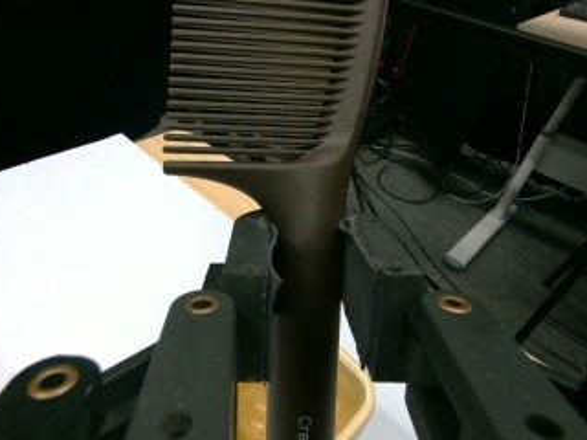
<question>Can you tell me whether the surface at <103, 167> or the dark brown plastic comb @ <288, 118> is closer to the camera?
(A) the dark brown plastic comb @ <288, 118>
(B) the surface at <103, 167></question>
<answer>A</answer>
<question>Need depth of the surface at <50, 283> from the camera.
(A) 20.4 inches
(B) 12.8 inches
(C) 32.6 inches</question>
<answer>B</answer>
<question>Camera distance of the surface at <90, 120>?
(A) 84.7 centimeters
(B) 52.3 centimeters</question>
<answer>A</answer>
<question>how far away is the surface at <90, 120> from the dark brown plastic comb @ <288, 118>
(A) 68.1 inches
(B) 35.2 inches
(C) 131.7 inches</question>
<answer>B</answer>
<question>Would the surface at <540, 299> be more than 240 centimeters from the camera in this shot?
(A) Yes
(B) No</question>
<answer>B</answer>
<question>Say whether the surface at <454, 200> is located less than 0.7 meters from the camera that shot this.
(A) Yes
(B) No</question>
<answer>B</answer>
